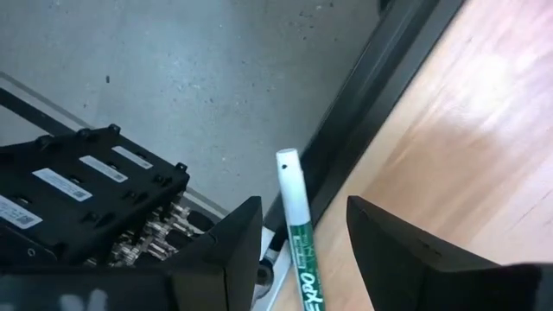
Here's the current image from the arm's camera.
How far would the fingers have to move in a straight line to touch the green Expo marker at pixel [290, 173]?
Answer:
approx. 1.4 centimeters
